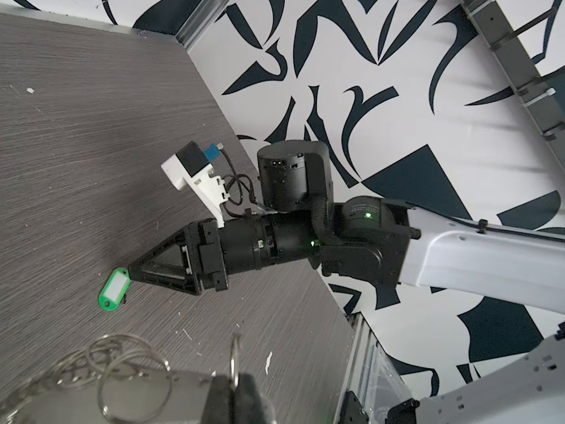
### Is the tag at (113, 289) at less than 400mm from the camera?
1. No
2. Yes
2

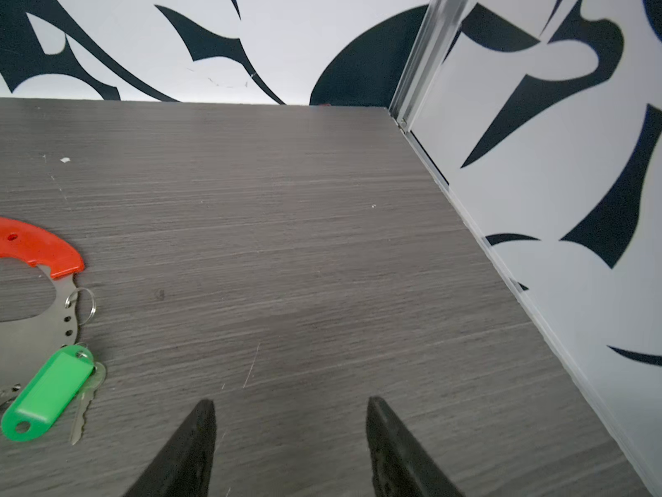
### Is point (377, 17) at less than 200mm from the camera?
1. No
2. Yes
1

